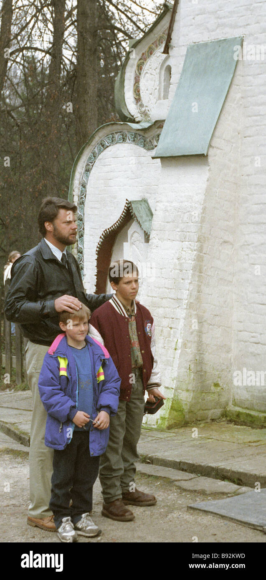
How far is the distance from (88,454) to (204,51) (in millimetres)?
4449

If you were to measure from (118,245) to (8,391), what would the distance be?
9.21 ft

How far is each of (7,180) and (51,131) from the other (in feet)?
4.84

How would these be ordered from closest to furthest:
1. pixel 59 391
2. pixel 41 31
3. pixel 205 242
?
pixel 59 391 < pixel 205 242 < pixel 41 31

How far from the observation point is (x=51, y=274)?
434 centimetres

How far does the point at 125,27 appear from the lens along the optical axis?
1214 centimetres

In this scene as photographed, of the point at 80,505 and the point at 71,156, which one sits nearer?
the point at 80,505

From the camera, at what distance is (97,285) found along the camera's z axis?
28.8 ft

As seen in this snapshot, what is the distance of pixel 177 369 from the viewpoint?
6.50 metres

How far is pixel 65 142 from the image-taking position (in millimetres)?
12617

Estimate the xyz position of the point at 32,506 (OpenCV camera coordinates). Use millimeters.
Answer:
(-575, 1245, 4246)

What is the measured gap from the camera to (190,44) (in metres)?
7.20

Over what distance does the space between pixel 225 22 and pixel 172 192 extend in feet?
5.46

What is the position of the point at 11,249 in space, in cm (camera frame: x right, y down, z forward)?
(-262, -88, 1591)

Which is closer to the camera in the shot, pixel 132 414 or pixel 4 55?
pixel 132 414

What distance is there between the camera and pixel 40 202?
12.1 meters

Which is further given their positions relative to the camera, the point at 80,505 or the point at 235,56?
the point at 235,56

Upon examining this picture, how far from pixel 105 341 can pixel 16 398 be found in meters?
4.88

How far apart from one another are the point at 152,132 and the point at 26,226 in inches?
204

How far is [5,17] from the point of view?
11719 millimetres

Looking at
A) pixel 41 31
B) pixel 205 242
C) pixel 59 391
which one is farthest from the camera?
pixel 41 31

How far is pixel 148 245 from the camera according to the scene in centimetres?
743

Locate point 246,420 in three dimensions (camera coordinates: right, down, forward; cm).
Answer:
(103, 119, 673)
